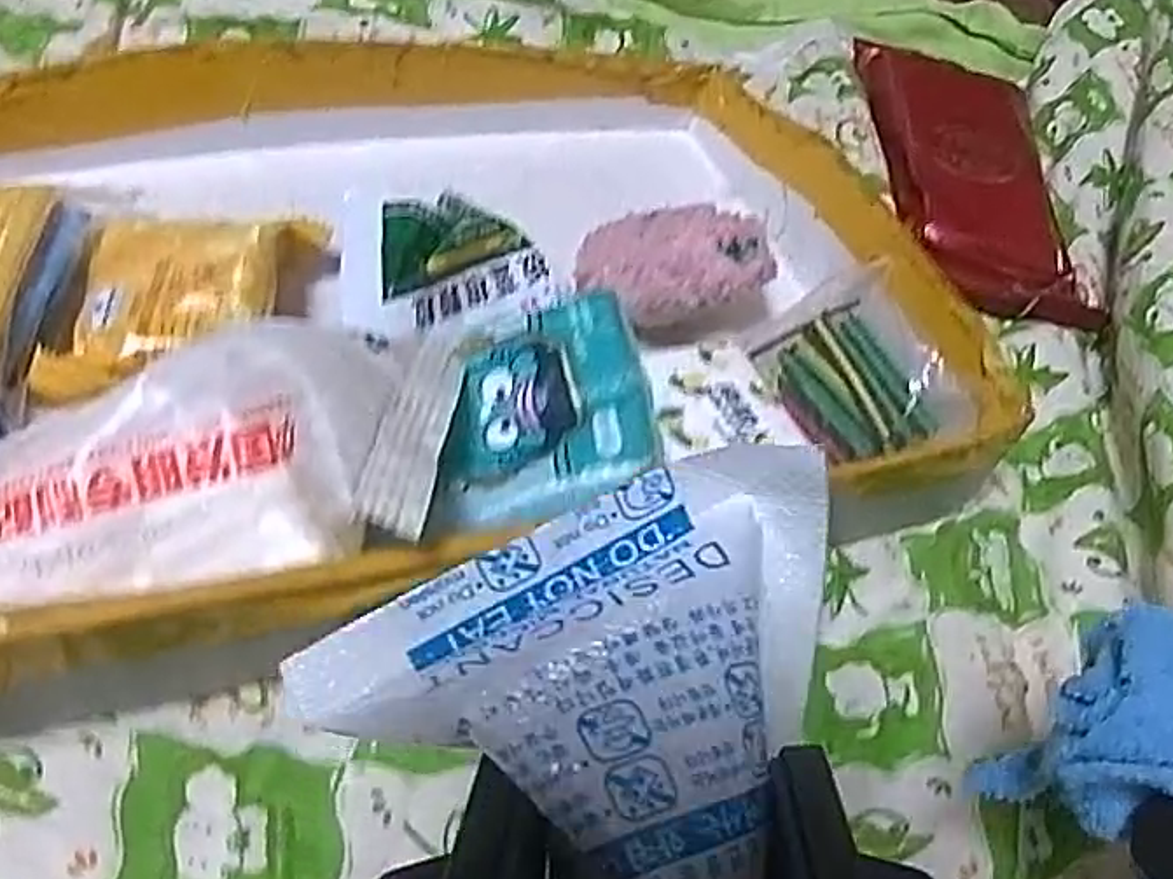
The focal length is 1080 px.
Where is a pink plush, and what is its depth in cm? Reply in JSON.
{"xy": [684, 263], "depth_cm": 28.9}
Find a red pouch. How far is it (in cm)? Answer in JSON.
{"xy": [957, 128], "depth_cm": 40.9}
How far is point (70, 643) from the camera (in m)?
0.163
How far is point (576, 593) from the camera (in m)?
0.116
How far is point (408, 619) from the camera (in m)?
0.117
